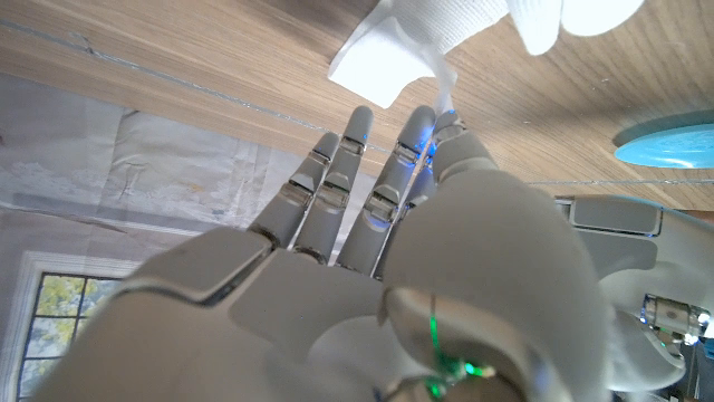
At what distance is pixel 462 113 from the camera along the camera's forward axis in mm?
236

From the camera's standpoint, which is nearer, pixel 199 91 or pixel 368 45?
pixel 368 45

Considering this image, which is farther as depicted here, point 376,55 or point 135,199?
point 135,199

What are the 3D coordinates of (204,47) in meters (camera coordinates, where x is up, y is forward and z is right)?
(0.125, 0.207, -0.131)

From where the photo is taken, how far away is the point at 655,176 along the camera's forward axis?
12.08 inches

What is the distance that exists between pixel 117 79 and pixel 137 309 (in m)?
0.422

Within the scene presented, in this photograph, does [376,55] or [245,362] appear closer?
[245,362]

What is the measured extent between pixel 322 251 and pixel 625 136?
11.31 inches

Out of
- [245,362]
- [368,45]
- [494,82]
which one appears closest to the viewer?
[245,362]

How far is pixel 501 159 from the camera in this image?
1.147 feet

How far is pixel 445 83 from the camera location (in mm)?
131

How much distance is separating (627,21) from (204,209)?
616 mm

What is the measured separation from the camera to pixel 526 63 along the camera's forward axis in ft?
0.506

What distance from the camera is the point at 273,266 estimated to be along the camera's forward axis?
0.227 ft

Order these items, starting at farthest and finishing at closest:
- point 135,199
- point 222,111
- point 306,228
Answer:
point 135,199
point 222,111
point 306,228

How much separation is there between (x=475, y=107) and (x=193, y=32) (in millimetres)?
235

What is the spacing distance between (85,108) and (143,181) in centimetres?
13.9

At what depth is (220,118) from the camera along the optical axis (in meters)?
0.416

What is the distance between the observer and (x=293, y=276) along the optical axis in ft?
0.224

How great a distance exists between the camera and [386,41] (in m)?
0.154

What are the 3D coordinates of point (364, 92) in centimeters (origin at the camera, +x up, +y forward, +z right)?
(9.1, 20.8, 0.2)

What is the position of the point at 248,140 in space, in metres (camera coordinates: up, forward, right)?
(0.142, 0.550, -0.251)

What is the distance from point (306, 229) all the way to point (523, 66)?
0.540 ft
